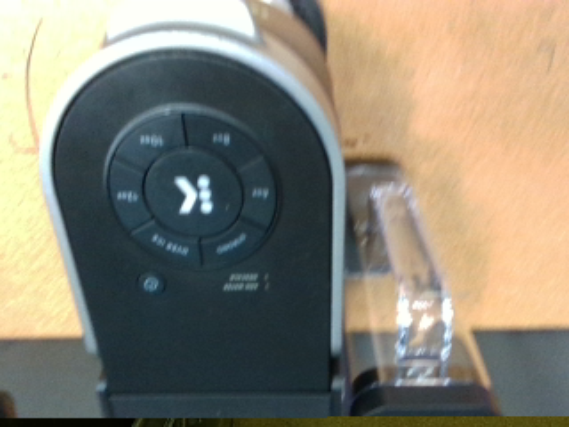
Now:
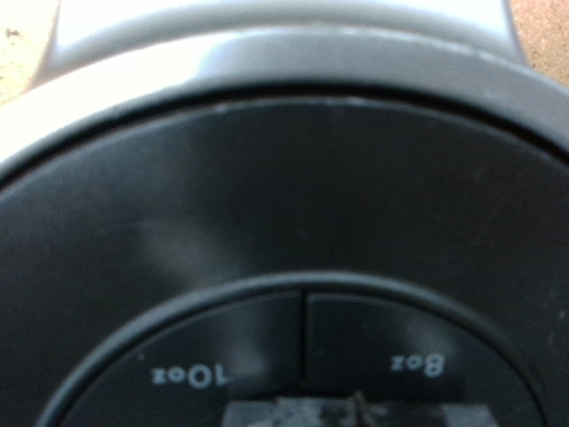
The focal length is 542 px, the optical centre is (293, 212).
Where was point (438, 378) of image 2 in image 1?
[228, 146]
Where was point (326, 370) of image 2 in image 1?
[193, 142]
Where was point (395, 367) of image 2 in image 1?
[214, 141]
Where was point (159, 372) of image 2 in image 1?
[143, 140]
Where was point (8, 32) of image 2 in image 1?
out of view
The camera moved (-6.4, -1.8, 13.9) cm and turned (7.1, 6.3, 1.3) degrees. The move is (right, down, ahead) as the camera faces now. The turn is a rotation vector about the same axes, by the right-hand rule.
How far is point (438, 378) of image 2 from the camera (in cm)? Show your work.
Same point in image 1: (228, 146)
Lens distortion: small
Without the rotation = (228, 146) rotated by (-7.1, -6.3, -1.3) degrees = (166, 215)
Disparity in x = 166 - 438 = -272 px
Pixels from centre = 166 - 293 = -127 px
Depth = (focal length * move right - pixels from centre * move ahead) / disparity = (542 * (-6.4) - (-127) * 13.9) / (-272) = (-3468.8 - (-1765.3)) / (-272) = -1703.5 / (-272) = 6.3 cm
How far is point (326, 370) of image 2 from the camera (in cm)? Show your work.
Same point in image 1: (193, 142)
Lens distortion: small
Without the rotation = (193, 142) rotated by (-7.1, -6.3, -1.3) degrees = (130, 212)
Disparity in x = 130 - 326 = -196 px
Pixels from centre = 130 - 293 = -163 px
Depth = (focal length * move right - pixels from centre * move ahead) / disparity = (542 * (-6.4) - (-163) * 13.9) / (-196) = (-3468.8 - (-2265.7)) / (-196) = -1203.1 / (-196) = 6.1 cm
